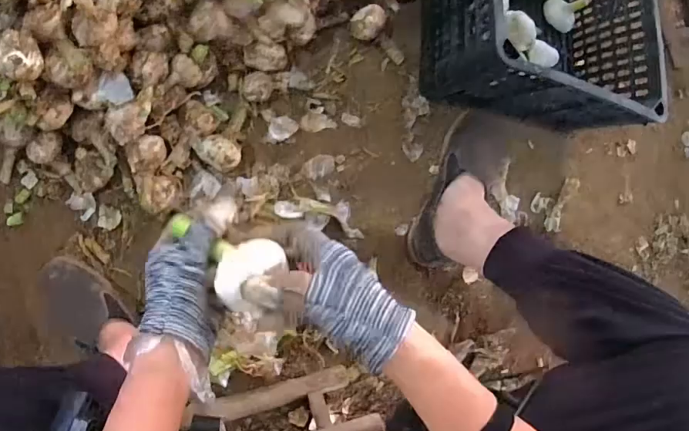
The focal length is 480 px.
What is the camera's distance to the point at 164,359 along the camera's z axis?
0.305m

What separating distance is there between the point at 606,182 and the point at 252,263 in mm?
726

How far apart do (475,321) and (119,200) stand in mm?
568

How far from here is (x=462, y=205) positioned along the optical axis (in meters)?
0.613

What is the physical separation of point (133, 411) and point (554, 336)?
1.358ft

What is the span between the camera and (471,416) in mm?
318

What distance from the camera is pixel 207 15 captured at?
52.0cm

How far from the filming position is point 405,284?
69.2cm

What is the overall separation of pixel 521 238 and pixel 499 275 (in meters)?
0.054

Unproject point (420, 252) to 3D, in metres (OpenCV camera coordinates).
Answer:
(0.109, 0.051, 0.672)

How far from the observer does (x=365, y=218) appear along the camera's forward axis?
2.202 ft

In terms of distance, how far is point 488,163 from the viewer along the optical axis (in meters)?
0.719

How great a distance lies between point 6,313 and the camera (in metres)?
0.537

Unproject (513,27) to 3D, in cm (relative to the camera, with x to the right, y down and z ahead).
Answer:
(25.9, -28.7, 64.2)

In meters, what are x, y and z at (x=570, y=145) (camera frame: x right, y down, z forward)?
(0.402, -0.134, 0.768)

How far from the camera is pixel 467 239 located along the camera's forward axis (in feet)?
1.952

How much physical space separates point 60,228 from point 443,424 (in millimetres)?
540
